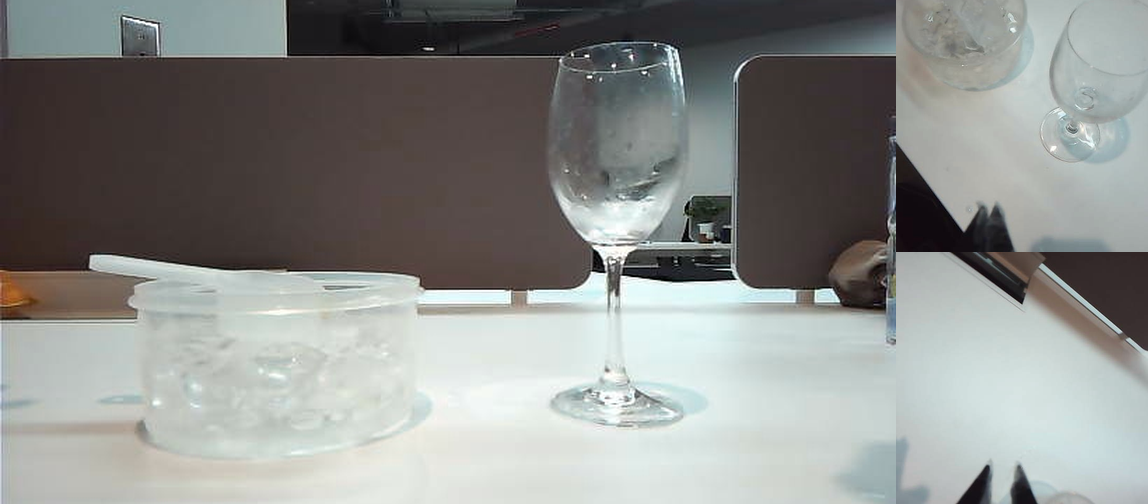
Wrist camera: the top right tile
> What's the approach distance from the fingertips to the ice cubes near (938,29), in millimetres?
337 mm
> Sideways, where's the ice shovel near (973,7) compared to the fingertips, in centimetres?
left 5.7 cm
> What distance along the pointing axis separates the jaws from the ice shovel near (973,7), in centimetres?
33.6 cm
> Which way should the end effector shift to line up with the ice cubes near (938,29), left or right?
left
